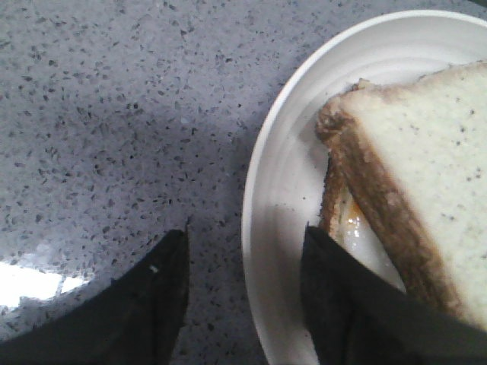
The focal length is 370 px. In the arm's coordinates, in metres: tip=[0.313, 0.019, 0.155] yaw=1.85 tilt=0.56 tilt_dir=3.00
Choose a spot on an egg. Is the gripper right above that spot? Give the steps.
Egg: at (358, 228)
Where the gripper would land: (216, 260)
Error right in the image ≈ 0.048 m
Error up in the image ≈ 0.015 m
Image right, in the arm's axes = (cos(yaw), sin(yaw)) = (cos(1.85), sin(1.85)) = (-0.276, 0.961)
Image up, in the arm's axes = (-sin(yaw), cos(yaw)) = (-0.961, -0.276)
Move = error right × image right + error up × image up = 0.048 × (-0.276, 0.961) + 0.015 × (-0.961, -0.276) = (-0.028, 0.042) m
Goal = tip + move = (0.313, 0.019) + (-0.028, 0.042) = (0.285, 0.061) m
Length of the move = √((-0.028)² + 0.042²) = 0.050 m
Lined up (within 0.02 m)? 0.050 ≥ 0.02, so no
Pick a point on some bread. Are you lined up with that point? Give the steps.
Bread: at (426, 152)
Where the gripper would land: (216, 260)
Error right in the image ≈ 0.062 m
Error up in the image ≈ 0.043 m
Image right, in the arm's axes = (cos(yaw), sin(yaw)) = (cos(1.85), sin(1.85)) = (-0.276, 0.961)
Image up, in the arm's axes = (-sin(yaw), cos(yaw)) = (-0.961, -0.276)
Move = error right × image right + error up × image up = 0.062 × (-0.276, 0.961) + 0.043 × (-0.961, -0.276) = (-0.058, 0.048) m
Goal = tip + move = (0.313, 0.019) + (-0.058, 0.048) = (0.255, 0.067) m
Length of the move = √((-0.058)² + 0.048²) = 0.075 m
Lined up (within 0.02 m)? 0.075 ≥ 0.02, so no
